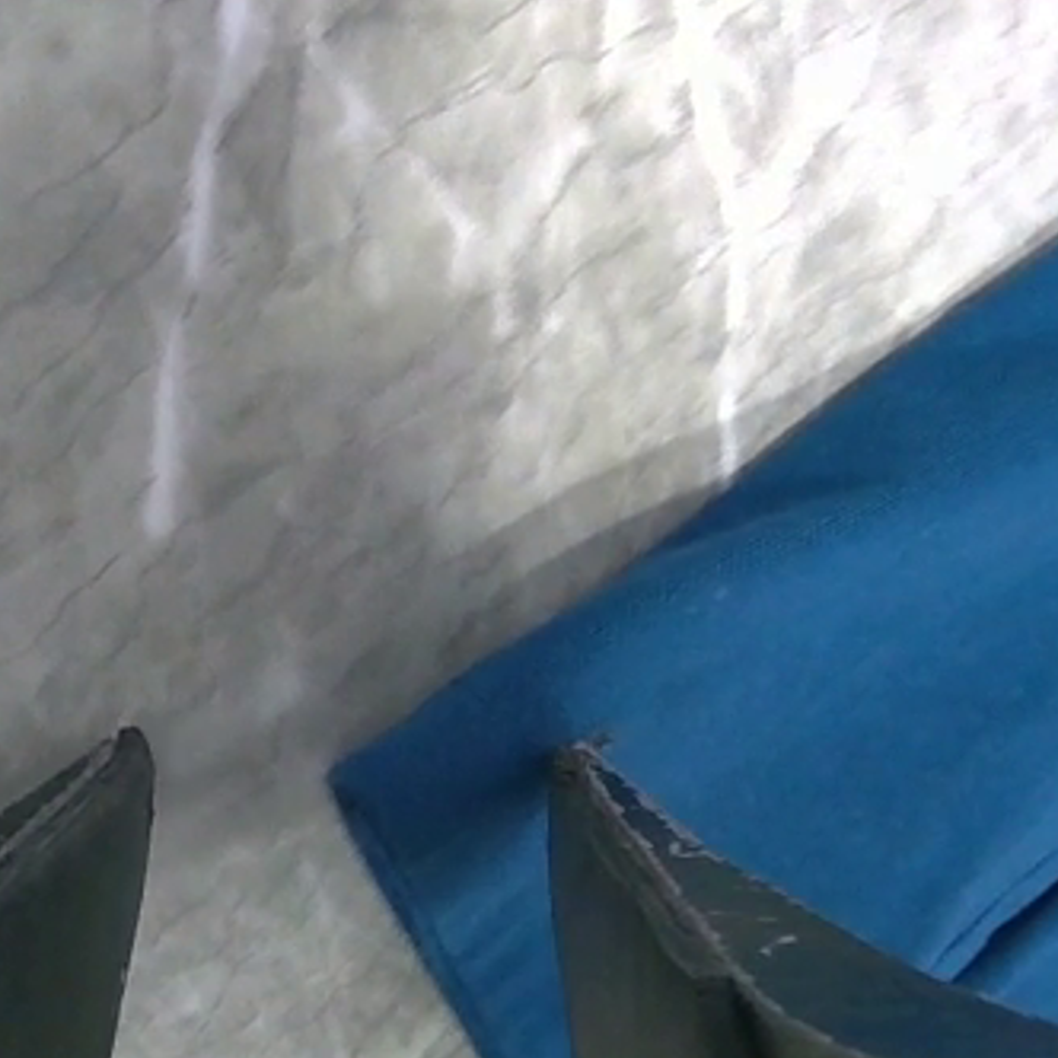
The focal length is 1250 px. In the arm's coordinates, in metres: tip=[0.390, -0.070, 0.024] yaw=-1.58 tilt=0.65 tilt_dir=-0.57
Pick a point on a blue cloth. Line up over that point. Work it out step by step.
Blue cloth: at (1024, 664)
Where the gripper would land: (309, 727)
Error right in the image ≈ 0.117 m
Error up in the image ≈ -0.005 m (measured parallel to the ground, though from here the point appears above the landing spot)
Image right, in the arm's axes = (cos(yaw), sin(yaw)) = (cos(-1.58), sin(-1.58)) = (-0.009, -1.000)
Image up, in the arm's axes = (-sin(yaw), cos(yaw)) = (1.000, -0.009)
Move = error right * image right + error up * image up = 0.117 * (-0.009, -1.000) + (-0.005) * (1.000, -0.009) = (-0.006, -0.117) m
Target = tip + move = (0.390, -0.070) + (-0.006, -0.117) = (0.384, -0.187) m
Length of the move = sqrt((-0.006)^2 + (-0.117)^2) = 0.117 m
Lined up before moving (within 0.02 m)? 0.117 >= 0.02, so no
